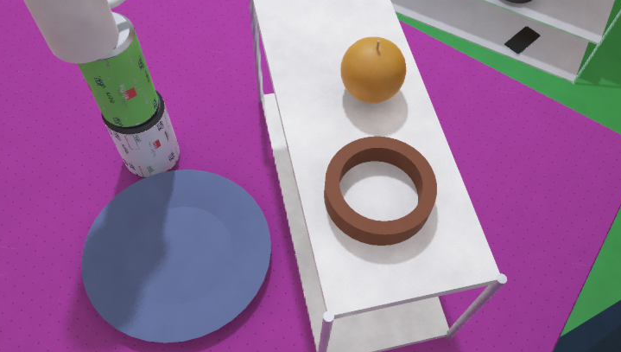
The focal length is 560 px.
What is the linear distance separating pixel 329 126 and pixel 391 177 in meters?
0.083

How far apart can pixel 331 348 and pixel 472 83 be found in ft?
1.516

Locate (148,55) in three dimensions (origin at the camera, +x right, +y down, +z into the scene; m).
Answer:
(-0.245, -0.182, 0.862)

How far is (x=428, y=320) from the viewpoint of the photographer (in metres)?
0.652

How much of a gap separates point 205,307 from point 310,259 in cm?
13.8

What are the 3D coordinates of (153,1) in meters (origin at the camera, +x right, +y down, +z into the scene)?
(-0.254, -0.283, 0.921)

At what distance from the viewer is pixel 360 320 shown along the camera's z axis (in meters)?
0.650

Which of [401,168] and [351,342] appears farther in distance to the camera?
[351,342]

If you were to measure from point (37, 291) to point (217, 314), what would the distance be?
0.218 metres

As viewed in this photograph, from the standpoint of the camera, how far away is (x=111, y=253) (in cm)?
68.9

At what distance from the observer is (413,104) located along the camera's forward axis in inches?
22.78

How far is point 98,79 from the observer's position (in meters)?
0.584

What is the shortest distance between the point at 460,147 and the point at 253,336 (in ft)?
1.275

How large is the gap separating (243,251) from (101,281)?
0.170 m

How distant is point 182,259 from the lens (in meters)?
0.693

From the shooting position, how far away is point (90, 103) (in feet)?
2.671

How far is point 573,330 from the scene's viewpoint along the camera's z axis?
51.27 inches

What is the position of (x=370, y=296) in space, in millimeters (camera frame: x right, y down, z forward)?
(52, 103, 474)

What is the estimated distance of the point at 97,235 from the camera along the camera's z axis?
2.279 ft
